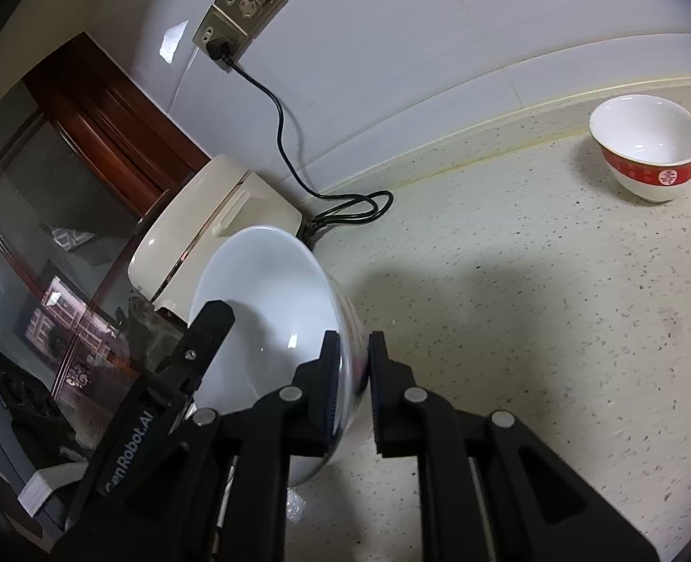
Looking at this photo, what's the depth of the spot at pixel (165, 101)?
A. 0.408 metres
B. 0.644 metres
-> A
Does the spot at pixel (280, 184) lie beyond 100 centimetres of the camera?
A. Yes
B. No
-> B
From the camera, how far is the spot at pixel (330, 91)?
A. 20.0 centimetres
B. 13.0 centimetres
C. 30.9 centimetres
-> C
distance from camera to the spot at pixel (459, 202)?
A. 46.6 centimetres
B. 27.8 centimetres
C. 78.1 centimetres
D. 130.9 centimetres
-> B
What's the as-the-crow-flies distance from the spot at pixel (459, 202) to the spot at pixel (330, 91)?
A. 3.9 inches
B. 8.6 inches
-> B
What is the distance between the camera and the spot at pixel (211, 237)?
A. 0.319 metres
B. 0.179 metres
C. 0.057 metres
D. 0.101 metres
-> A
